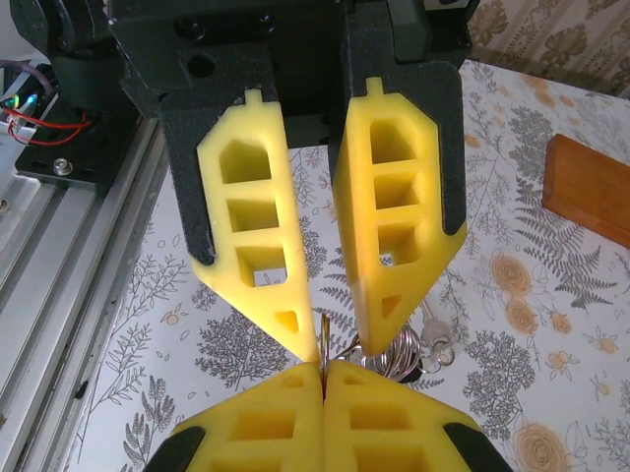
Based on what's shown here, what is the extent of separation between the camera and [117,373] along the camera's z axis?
0.24m

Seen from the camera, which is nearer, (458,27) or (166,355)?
(458,27)

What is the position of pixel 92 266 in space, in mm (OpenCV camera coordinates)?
(-165, 23, 278)

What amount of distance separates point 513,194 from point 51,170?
438 millimetres

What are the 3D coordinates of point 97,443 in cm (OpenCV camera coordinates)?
(-12.8, 12.1, 22.1)

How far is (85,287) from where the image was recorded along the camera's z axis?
0.886 ft

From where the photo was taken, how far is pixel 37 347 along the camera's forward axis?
242 millimetres

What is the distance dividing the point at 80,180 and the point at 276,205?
276mm

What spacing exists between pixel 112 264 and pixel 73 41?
15.6cm

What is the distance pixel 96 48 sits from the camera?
277mm

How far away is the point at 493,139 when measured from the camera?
18.24 inches

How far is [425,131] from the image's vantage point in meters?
0.09

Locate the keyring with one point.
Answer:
(324,339)

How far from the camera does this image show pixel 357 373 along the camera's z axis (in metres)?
0.08

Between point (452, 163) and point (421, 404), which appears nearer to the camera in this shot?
point (421, 404)

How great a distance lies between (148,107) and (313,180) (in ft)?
0.85

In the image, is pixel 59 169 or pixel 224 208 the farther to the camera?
pixel 59 169

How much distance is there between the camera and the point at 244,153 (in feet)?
0.30
